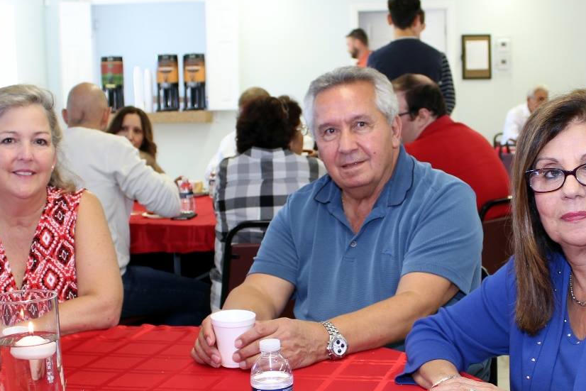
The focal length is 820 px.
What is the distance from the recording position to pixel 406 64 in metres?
5.39

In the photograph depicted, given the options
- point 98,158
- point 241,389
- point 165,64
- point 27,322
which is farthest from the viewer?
point 165,64

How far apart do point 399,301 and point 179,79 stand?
836 centimetres

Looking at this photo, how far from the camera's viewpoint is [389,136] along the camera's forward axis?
2299 millimetres

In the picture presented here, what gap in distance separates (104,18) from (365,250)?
8.71m

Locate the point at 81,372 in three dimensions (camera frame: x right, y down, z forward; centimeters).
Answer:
(-45, 38, 176)

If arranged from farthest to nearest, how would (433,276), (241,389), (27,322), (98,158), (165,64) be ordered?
1. (165,64)
2. (98,158)
3. (433,276)
4. (241,389)
5. (27,322)

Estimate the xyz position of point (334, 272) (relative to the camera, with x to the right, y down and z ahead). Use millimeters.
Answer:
(114, 211, 2222)

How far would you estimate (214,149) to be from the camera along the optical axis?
34.3ft

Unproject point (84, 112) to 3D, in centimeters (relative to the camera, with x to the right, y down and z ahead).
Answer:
(-110, -44, 440)

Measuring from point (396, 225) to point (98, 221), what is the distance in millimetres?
871

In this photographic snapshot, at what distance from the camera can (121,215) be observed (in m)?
3.96

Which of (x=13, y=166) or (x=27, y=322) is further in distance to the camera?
(x=13, y=166)

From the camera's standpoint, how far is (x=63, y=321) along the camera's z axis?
6.74ft

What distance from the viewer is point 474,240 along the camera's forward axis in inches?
84.7

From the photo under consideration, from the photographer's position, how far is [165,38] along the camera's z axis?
10.3m

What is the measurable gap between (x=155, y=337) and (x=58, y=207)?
1.94 ft

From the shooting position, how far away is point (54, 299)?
53.6 inches

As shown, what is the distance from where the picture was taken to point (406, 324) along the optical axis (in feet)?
6.42

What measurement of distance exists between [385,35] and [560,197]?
386 inches

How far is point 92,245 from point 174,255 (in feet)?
6.27

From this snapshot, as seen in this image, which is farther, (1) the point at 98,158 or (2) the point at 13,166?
(1) the point at 98,158

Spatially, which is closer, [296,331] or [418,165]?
[296,331]
